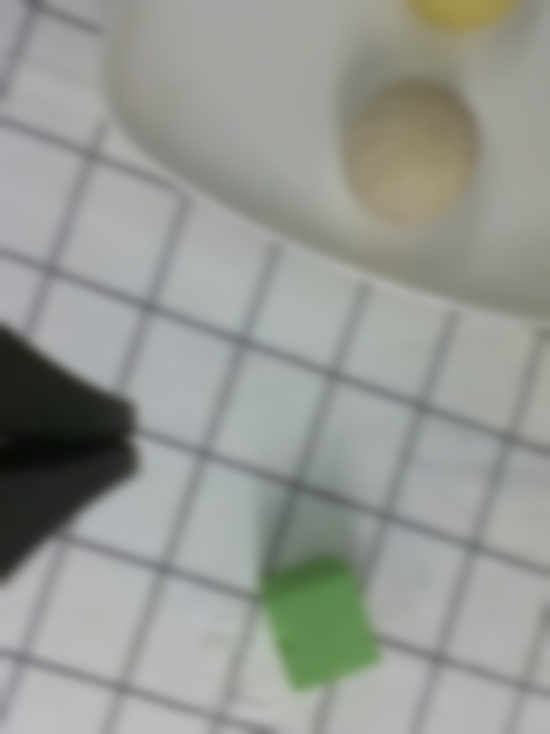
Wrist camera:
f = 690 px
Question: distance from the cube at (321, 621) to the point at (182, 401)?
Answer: distance from the cube at (321, 621) to the point at (182, 401) is roughly 10 cm

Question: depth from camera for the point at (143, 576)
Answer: Along the camera's viewing axis, the point at (143, 576) is 27 cm out.

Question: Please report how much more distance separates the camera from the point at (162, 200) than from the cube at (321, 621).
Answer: From the viewpoint, the point at (162, 200) is farther than the cube at (321, 621) by approximately 4 cm.

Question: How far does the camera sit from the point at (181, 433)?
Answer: The point at (181, 433) sits 28 cm from the camera.

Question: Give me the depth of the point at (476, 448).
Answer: The depth of the point at (476, 448) is 30 cm.

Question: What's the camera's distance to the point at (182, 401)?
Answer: The point at (182, 401) is at a depth of 28 cm.

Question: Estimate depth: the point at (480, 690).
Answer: The camera is separated from the point at (480, 690) by 29 cm.

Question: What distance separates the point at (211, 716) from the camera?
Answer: The camera is separated from the point at (211, 716) by 27 cm.

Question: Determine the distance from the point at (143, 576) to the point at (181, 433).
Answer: The 3D distance between the point at (143, 576) and the point at (181, 433) comes to 6 cm.

